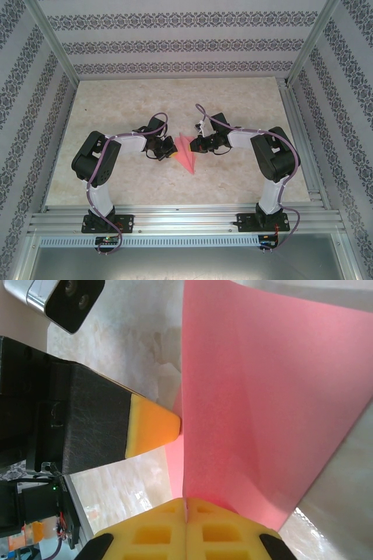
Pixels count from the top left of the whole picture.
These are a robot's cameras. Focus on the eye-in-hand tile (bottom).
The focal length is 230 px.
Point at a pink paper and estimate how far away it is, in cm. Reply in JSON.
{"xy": [262, 397], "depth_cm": 10.1}
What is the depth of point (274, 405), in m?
0.10
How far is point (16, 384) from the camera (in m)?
0.09
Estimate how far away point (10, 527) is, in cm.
35.5
